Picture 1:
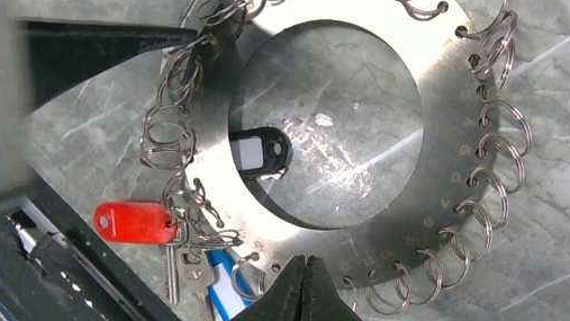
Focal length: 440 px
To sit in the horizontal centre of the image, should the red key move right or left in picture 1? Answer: Right.
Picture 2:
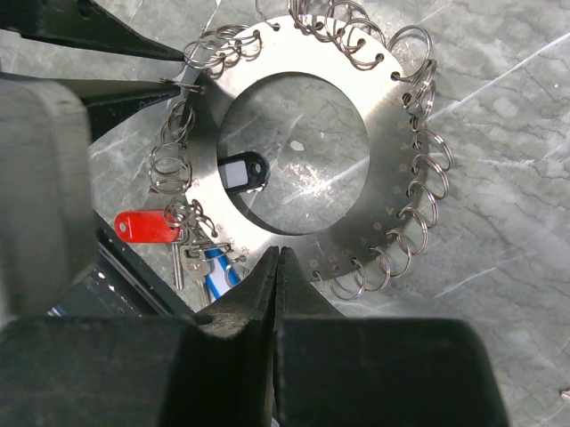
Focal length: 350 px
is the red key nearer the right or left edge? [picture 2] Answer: Left.
